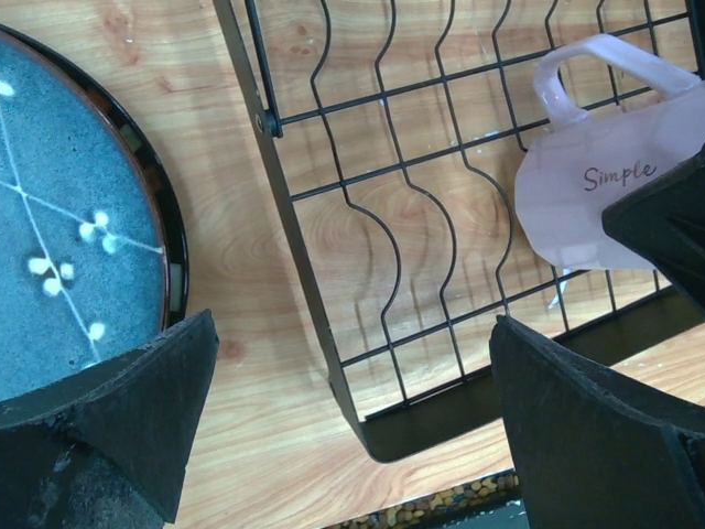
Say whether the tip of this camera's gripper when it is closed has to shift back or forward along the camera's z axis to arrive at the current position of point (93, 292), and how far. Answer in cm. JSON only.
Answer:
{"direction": "forward", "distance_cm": 5.0}

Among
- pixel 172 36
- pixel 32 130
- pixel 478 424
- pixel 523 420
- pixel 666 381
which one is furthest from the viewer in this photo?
pixel 666 381

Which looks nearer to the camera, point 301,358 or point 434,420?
point 434,420

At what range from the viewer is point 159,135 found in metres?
0.244

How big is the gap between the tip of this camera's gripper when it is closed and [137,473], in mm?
74

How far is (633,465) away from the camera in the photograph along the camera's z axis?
0.074 meters

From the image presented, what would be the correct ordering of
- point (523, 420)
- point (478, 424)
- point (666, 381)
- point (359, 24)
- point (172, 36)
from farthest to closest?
1. point (666, 381)
2. point (359, 24)
3. point (172, 36)
4. point (478, 424)
5. point (523, 420)

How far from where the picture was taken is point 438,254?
0.932 feet

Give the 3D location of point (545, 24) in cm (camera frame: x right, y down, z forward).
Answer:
(12.0, -14.9, 29.3)

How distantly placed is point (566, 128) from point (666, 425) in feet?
0.675

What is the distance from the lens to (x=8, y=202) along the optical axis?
0.638 feet

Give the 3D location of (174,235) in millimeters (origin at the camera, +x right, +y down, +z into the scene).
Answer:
(-81, -13, 217)

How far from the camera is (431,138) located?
0.279 m

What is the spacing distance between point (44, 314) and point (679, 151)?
0.262 meters

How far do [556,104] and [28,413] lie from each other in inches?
10.08

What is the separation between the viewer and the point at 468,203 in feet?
0.941

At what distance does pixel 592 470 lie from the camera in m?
0.087

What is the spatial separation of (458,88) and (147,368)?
24.7 centimetres

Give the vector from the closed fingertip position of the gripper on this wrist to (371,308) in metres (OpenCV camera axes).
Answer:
(0.011, 0.006, 0.127)

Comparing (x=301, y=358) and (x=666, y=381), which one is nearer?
(x=301, y=358)

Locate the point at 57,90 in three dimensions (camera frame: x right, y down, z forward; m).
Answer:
(-0.114, -0.067, 0.184)

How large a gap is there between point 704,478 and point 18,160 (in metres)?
0.234

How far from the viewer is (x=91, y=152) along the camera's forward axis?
0.191 m

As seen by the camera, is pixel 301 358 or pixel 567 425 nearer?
pixel 567 425

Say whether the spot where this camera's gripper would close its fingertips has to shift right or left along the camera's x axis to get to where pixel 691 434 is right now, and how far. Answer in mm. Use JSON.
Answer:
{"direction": "right", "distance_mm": 46}

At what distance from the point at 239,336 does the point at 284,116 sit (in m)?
0.122

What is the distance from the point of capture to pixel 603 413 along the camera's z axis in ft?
0.272
